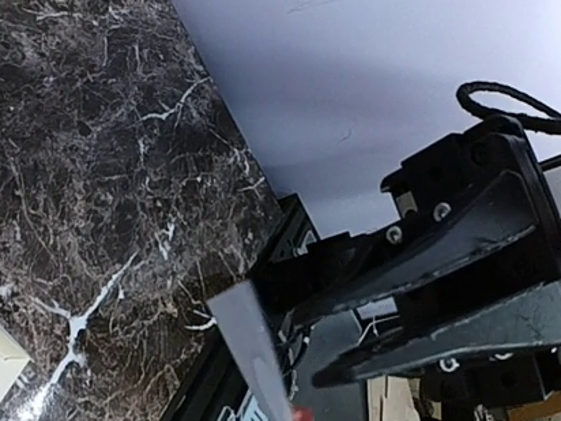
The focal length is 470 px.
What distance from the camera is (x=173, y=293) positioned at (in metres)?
0.439

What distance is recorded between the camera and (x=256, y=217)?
635 millimetres

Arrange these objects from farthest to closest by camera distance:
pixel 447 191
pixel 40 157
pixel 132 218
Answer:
pixel 132 218, pixel 40 157, pixel 447 191

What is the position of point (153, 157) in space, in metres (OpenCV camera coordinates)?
(-0.134, -0.056, 0.478)

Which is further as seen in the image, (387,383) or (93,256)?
(387,383)

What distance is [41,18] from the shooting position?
381 millimetres

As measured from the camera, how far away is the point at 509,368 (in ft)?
0.511

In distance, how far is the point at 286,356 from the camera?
0.567 metres

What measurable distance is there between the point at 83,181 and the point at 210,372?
22.1 centimetres

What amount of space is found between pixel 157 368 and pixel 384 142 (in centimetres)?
48.3

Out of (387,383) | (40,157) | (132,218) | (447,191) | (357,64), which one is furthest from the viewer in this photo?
(387,383)

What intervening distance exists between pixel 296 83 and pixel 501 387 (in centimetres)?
60.4

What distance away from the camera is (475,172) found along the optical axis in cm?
15.8

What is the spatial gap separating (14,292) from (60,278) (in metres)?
0.045

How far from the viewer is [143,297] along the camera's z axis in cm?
40.2

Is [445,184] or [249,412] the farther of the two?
[249,412]

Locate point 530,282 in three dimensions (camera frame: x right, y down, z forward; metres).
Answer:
(0.083, 0.024, 0.138)

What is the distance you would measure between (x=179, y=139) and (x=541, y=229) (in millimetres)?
454

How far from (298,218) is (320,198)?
5.3 centimetres

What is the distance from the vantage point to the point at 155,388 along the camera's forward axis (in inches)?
14.77

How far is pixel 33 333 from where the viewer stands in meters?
0.290

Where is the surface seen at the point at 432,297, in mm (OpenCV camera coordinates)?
(56, 32, 165)
